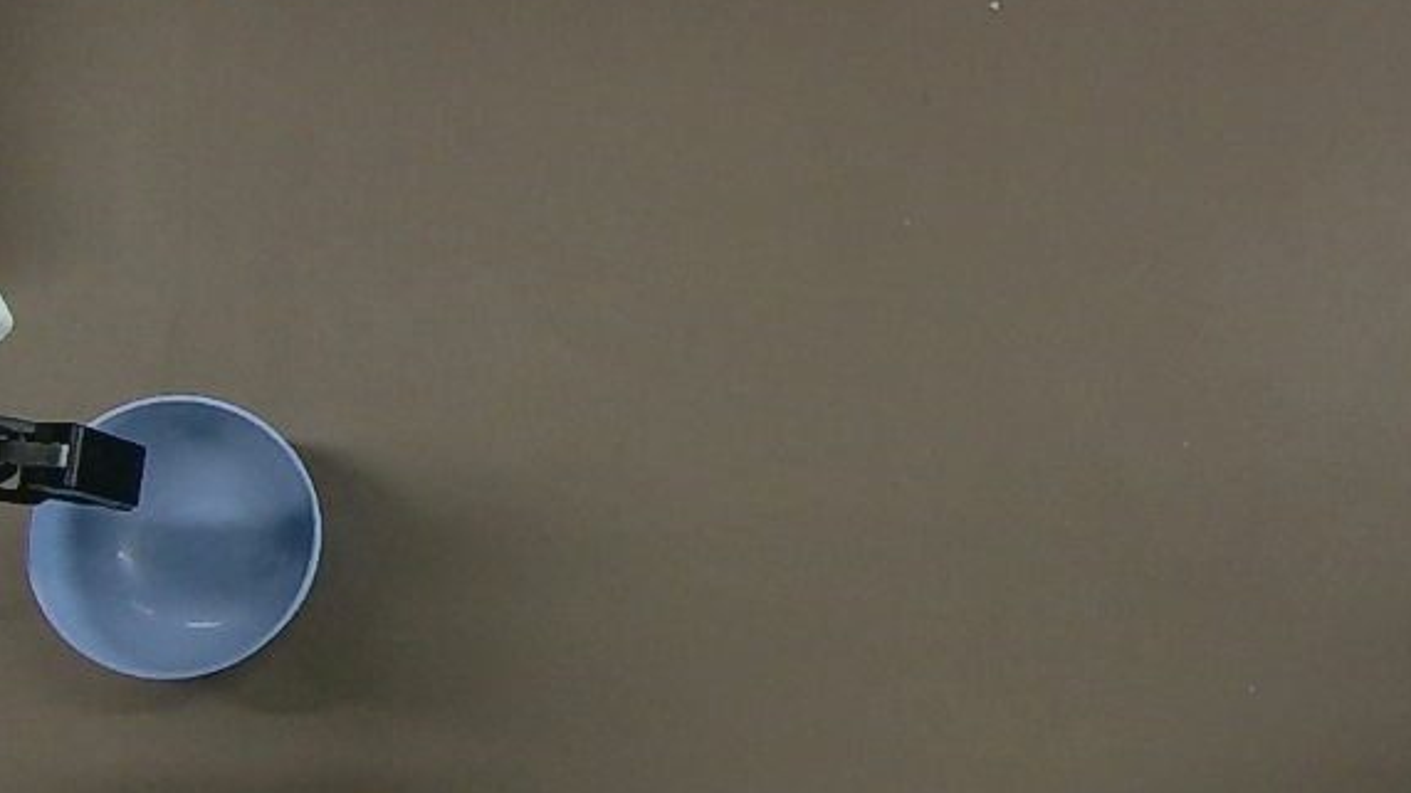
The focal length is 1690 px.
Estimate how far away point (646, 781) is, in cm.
84.2
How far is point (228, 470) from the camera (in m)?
0.847
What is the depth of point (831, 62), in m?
0.886
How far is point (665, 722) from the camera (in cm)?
84.5
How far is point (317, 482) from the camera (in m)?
0.837
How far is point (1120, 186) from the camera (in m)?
0.876
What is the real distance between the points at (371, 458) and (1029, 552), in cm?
33.6
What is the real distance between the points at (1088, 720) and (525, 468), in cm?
31.0
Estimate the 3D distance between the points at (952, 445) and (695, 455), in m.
0.130
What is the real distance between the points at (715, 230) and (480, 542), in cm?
19.9
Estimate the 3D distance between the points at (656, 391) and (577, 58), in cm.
18.2
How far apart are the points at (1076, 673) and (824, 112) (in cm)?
31.6
